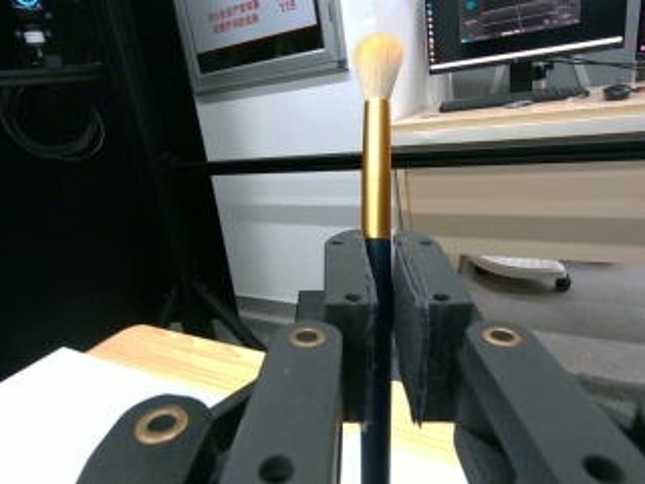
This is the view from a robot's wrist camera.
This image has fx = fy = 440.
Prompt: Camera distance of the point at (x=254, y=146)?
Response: 153.7 cm

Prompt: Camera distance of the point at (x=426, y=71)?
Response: 155.9 cm

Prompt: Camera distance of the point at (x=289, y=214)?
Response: 162.1 cm

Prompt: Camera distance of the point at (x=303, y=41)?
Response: 132.9 cm

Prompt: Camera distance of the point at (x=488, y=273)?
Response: 194.5 cm

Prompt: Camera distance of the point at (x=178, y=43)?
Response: 131.6 cm

